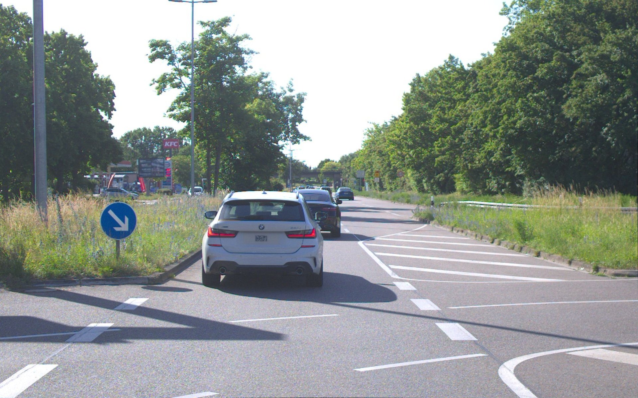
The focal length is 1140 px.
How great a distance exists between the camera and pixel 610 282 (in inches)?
733

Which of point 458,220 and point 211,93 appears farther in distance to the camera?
point 211,93

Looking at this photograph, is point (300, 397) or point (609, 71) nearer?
point (300, 397)

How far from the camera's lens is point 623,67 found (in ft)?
213

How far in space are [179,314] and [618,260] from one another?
10.1 metres

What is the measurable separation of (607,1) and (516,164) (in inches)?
558

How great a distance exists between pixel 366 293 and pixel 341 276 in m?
3.06

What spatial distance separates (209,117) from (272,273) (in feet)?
157

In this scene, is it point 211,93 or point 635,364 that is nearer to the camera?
point 635,364

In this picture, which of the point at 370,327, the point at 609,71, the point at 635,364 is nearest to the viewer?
the point at 635,364

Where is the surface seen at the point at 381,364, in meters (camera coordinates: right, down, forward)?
(0.55, 1.44, 9.70)

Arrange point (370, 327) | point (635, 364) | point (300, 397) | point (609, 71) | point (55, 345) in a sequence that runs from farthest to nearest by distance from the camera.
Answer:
point (609, 71)
point (370, 327)
point (55, 345)
point (635, 364)
point (300, 397)

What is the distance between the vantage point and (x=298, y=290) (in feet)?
54.4

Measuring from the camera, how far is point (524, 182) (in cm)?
7784

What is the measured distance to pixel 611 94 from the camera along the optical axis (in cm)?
6227

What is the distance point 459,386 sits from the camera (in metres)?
8.58

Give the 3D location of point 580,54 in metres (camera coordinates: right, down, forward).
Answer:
(15.63, -8.32, 67.66)

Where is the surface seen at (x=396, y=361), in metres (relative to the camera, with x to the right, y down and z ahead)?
(0.69, 1.43, 9.85)

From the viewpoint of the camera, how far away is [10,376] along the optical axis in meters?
9.04

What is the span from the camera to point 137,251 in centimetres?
1951

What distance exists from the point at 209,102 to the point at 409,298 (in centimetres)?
4903

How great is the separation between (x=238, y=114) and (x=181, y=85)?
479cm

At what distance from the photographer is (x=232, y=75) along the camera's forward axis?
201 feet
